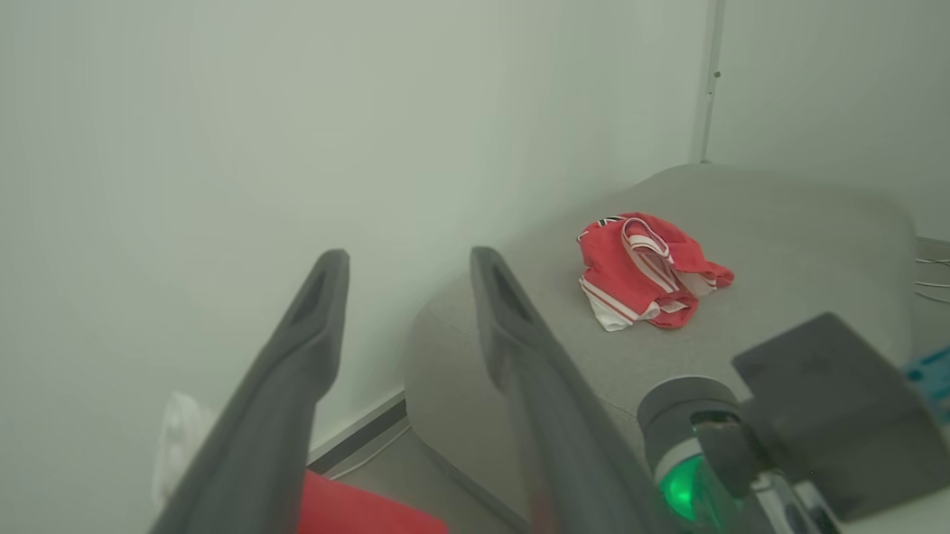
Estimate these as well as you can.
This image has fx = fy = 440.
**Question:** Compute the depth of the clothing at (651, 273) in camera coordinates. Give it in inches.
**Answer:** Maybe 21.7 inches.

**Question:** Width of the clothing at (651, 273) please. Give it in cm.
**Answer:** Roughly 15.8 centimetres.

